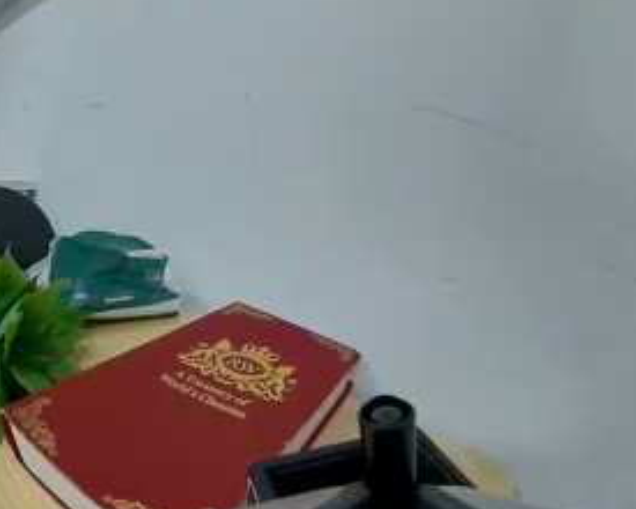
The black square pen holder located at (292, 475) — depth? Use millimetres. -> ~127 millimetres
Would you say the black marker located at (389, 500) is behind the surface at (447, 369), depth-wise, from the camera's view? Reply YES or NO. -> NO
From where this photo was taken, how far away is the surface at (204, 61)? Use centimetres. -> ~49.5 centimetres
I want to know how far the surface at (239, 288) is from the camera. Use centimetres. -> ~47.1 centimetres
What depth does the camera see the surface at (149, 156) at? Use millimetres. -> ~577 millimetres
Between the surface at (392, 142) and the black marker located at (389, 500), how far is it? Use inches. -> ~12.6 inches
